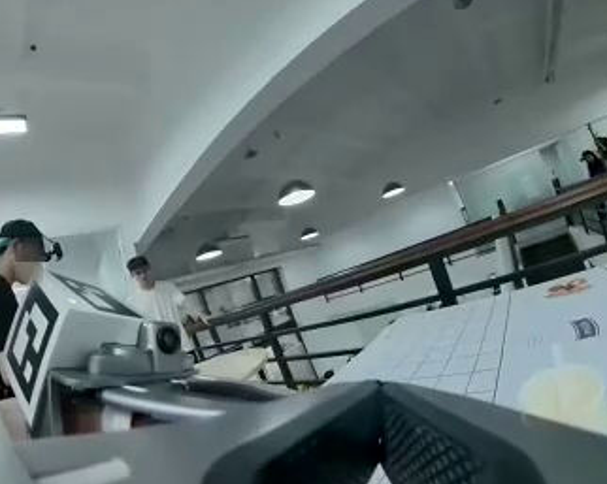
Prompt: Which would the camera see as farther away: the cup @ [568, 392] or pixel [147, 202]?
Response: Pixel [147, 202]

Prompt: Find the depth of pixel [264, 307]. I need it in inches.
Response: Roughly 72.8 inches

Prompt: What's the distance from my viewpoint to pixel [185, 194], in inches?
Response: Roughly 103.1 inches

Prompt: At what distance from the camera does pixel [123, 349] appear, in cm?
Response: Roughly 15.4 centimeters

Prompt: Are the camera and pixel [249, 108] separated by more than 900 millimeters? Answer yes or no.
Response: Yes

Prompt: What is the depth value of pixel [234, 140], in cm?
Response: Roughly 199.0 centimeters

